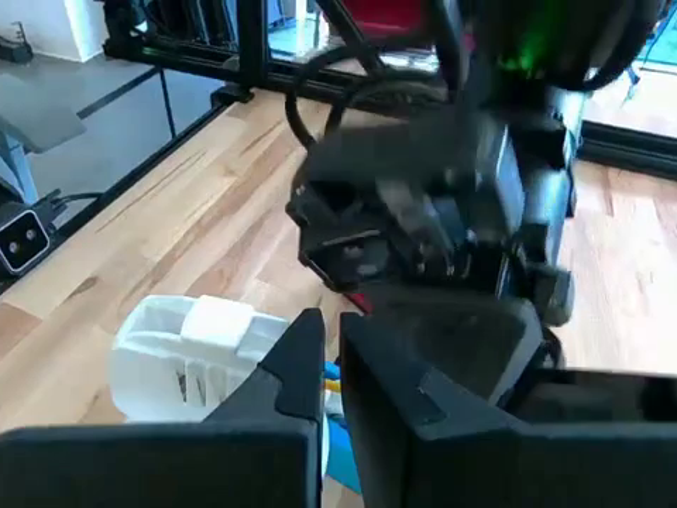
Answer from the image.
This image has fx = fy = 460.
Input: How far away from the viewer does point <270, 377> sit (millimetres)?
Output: It's 70 mm away.
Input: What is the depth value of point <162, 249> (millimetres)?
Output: Depth: 423 mm.
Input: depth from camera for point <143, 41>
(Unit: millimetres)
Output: 741 mm.
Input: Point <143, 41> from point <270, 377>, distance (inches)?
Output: Around 33.0 in.
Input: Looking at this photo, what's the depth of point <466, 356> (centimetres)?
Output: 16.3 cm, roughly.
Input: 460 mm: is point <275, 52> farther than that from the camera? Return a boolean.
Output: True
